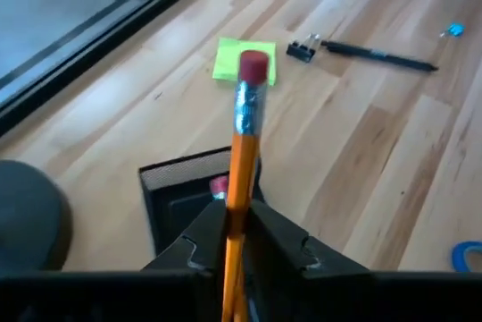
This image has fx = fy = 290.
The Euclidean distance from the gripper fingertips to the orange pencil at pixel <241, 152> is 35 mm.
